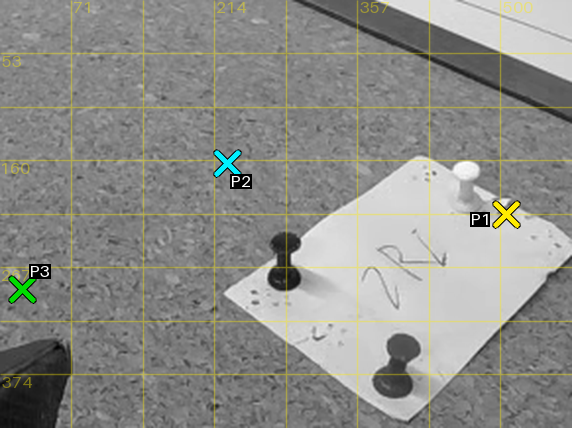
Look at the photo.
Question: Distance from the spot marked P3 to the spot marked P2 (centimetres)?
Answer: 6.6

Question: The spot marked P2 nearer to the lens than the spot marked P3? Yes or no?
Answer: No

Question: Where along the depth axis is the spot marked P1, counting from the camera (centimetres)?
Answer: 19.9

